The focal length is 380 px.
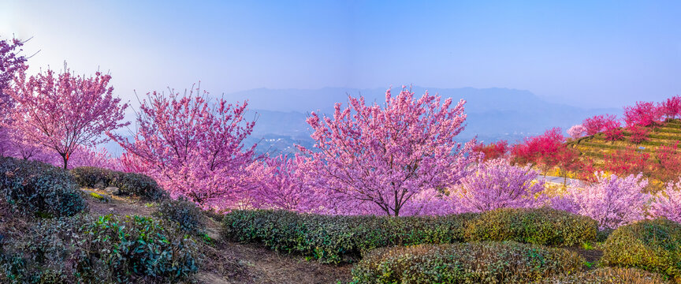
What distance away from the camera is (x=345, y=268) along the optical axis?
7.21m

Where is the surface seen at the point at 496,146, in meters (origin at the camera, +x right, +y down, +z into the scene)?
(11.35, 0.32, 27.66)

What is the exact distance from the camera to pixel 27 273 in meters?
3.90

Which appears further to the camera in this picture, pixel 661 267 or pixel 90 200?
pixel 90 200

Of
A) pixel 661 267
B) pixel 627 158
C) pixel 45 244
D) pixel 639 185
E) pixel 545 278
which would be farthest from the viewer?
pixel 627 158

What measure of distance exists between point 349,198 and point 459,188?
6805 mm

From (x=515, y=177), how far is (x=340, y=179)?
6205mm

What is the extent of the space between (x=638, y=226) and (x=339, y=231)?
6.07 metres

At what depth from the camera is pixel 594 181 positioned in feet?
62.4

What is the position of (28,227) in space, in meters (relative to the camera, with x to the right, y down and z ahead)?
(-4.15, 1.14, 5.05)

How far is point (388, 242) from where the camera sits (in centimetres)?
776

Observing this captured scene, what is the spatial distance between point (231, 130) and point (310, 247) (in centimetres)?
577

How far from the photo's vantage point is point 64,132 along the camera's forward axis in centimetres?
1235

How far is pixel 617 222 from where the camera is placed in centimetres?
1272

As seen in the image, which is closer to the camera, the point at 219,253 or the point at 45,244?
the point at 45,244

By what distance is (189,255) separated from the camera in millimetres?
4738

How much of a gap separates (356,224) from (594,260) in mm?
4843

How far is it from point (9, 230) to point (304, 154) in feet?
21.8

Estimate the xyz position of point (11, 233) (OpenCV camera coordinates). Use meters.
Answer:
(-4.13, 1.15, 4.77)

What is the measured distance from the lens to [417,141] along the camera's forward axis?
31.6ft

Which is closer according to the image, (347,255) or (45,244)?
(45,244)

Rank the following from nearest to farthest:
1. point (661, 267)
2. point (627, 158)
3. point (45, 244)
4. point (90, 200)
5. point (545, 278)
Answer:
point (45, 244) < point (545, 278) < point (661, 267) < point (90, 200) < point (627, 158)

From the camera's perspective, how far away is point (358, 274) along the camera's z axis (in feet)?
20.0
